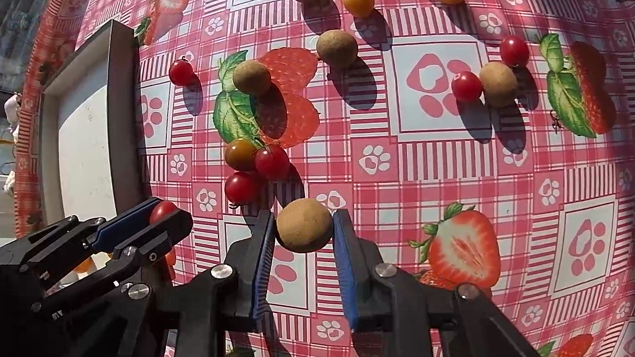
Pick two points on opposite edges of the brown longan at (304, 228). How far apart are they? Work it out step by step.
True span ≈ 2.3 cm
Edges: (303, 198), (305, 253)
Span in the image = √((305 - 303)² + (253 - 198)²) = 55 px
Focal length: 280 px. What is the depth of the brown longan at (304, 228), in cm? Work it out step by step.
Depth = focal length × true span / span in the image = 280 × 2.3 / 55 = 11.7 cm
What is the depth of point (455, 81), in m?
0.15
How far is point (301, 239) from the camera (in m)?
0.11
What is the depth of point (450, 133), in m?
0.16
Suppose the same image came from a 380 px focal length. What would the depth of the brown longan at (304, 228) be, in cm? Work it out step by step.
Depth = focal length × true span / span in the image = 380 × 2.3 / 55 = 15.9 cm
